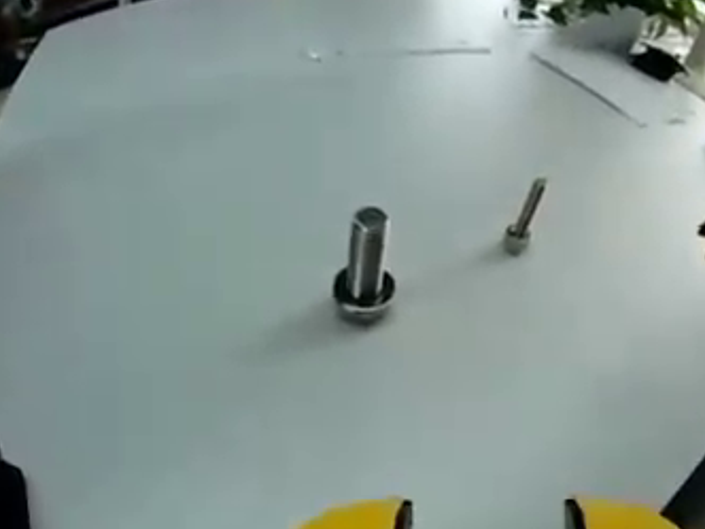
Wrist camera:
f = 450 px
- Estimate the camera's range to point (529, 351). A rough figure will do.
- 25 cm
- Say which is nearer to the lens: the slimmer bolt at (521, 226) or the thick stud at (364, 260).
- the thick stud
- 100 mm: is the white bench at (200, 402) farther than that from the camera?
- yep
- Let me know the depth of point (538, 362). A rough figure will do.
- 25 cm
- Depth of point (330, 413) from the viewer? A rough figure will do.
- 22 cm
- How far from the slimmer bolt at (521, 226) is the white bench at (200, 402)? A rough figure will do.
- 24 cm
